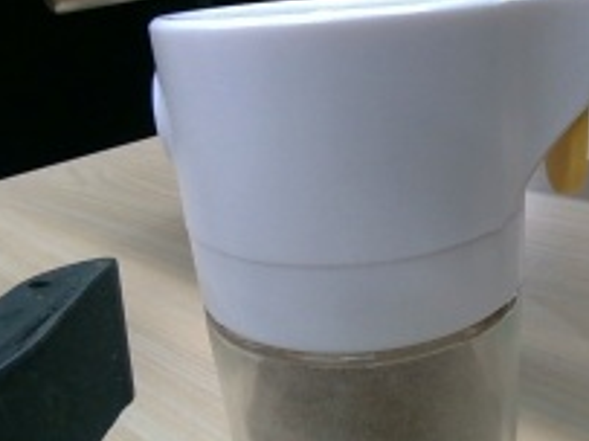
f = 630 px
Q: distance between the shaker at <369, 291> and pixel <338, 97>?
3.5 centimetres
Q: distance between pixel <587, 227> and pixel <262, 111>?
35.0 centimetres
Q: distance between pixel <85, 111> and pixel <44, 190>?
74.9 centimetres
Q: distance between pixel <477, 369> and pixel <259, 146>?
6.3 centimetres
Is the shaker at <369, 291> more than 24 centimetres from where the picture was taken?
no
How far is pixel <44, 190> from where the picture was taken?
62.3 centimetres
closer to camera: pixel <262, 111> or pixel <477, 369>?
pixel <262, 111>
